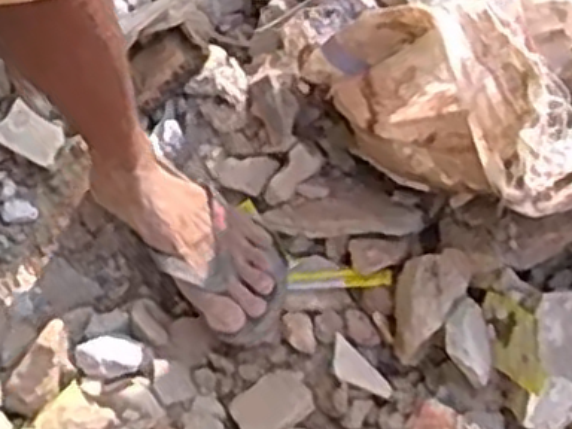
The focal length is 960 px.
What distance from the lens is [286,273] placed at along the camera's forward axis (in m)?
0.988

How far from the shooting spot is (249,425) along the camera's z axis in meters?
0.956

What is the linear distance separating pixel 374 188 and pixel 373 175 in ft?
0.046

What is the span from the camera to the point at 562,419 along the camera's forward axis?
883 millimetres

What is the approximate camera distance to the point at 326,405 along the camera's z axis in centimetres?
96.4

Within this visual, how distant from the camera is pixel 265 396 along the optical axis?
0.977 m

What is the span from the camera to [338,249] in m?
1.000

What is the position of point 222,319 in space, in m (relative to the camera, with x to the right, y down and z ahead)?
(-0.064, 0.101, 0.955)

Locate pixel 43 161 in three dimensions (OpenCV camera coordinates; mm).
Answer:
(-271, -59, 1051)

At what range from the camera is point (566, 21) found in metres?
0.918

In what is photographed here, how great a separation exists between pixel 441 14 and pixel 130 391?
0.461m

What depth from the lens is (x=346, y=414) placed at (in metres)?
0.953

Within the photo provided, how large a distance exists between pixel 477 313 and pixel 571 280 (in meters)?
0.096

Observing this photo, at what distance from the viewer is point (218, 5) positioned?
3.690 ft

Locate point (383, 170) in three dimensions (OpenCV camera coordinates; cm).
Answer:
(9.5, -4.6, 97.8)
